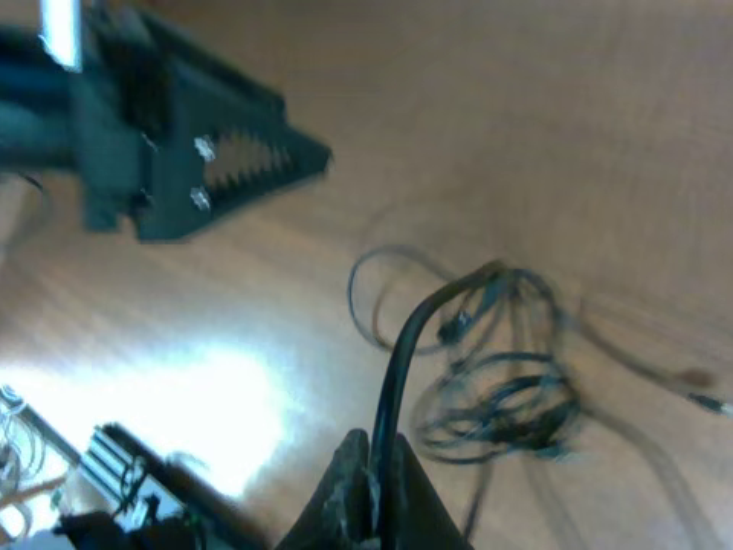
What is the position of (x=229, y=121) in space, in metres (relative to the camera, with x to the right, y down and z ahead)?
(-0.051, -0.058, 0.187)

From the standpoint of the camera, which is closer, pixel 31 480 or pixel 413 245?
pixel 413 245

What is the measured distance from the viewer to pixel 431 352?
1.464 ft

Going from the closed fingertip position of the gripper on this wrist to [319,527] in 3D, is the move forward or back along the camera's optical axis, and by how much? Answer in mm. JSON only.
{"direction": "back", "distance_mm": 36}

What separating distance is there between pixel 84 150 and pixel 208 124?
47 millimetres

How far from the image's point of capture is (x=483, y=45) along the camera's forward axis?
46.8cm

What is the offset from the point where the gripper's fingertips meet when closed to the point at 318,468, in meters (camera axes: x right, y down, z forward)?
(-0.049, 0.154, 0.391)

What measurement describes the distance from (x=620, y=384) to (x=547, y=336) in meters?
0.06

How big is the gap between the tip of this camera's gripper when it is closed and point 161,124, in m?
0.15

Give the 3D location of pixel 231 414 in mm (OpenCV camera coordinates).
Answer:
(-147, 152, 545)

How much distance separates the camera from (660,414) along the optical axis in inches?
14.06

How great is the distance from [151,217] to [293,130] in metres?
0.07

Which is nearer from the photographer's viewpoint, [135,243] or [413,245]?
[413,245]

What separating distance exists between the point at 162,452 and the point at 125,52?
1.682 ft

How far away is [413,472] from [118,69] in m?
0.18

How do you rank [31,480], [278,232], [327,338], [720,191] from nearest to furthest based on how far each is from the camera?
[720,191] → [327,338] → [278,232] → [31,480]

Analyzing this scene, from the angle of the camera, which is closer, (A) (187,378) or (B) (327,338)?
(B) (327,338)

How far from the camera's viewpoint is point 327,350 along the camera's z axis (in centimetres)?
49.9

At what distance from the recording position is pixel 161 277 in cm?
62.7

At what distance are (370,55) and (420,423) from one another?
380mm

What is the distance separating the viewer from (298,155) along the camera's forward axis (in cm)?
21.6

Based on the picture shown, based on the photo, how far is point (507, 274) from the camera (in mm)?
425

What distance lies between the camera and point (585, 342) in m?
0.39

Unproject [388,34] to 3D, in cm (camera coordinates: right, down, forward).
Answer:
(2.4, -25.4, 52.1)

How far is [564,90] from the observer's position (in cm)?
42.5

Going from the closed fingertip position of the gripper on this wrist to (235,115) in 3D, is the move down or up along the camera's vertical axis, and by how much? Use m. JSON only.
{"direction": "up", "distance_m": 0.095}

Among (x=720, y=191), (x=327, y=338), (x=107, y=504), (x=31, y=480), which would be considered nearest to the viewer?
(x=720, y=191)
